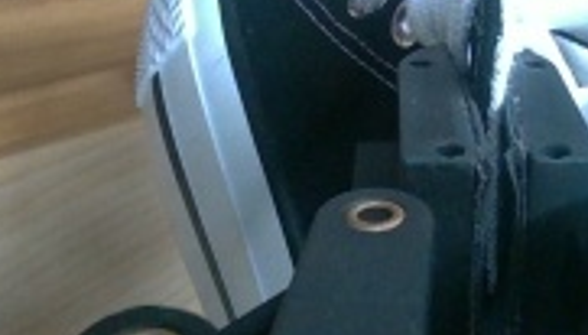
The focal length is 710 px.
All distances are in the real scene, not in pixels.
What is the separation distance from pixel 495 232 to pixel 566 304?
0.038 ft

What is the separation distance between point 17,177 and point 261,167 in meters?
0.18

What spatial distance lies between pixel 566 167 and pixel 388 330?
3.3cm

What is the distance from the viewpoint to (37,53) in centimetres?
29.9

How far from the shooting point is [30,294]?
0.827 ft

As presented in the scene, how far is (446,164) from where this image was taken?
80 mm

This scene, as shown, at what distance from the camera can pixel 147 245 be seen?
10.86 inches

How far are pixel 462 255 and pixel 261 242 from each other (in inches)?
1.69

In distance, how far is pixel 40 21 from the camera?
0.31 m

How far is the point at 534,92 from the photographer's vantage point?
93 mm

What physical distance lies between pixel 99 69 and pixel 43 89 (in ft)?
0.09

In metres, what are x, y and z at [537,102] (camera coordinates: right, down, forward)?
(0.033, -0.009, 0.090)

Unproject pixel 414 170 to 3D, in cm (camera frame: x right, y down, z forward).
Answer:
(1.4, 0.0, 8.1)

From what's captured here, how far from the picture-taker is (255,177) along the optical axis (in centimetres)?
11.8

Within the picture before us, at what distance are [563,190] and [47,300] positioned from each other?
0.21 meters

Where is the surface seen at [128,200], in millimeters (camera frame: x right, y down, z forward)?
(-61, 11, 283)

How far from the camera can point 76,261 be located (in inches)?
10.36

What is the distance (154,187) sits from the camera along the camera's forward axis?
0.950 ft
